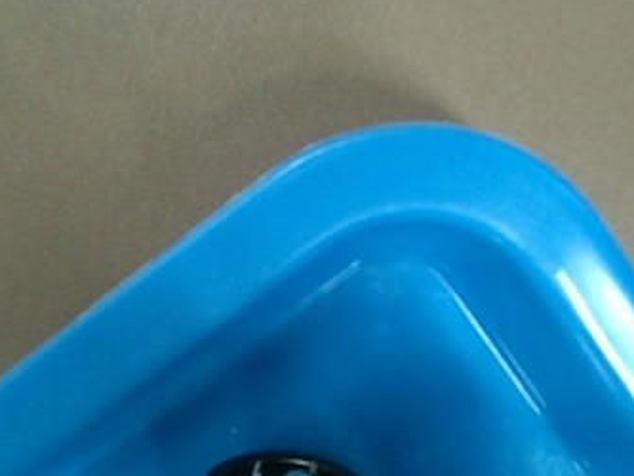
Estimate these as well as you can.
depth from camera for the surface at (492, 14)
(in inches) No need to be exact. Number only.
6

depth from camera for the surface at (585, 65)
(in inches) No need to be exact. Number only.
6

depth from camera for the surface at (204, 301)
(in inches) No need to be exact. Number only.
4

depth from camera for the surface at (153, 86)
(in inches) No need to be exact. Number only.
6

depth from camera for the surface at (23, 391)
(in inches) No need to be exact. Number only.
5

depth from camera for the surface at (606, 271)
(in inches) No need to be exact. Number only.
4

